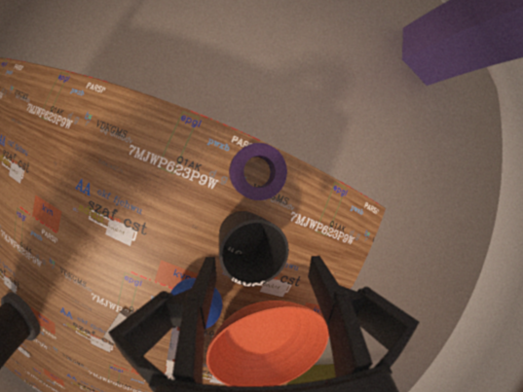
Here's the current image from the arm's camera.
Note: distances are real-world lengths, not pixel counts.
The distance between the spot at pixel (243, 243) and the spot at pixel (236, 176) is 7.4 cm.
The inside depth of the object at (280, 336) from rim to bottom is 4.8 cm.
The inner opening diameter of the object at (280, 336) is 14.3 cm.
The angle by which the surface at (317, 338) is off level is 71 deg.
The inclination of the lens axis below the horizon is 75 deg.
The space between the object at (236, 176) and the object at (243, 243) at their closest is 1.3 cm.
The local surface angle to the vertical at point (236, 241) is 90 deg.
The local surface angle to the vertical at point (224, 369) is 23 deg.
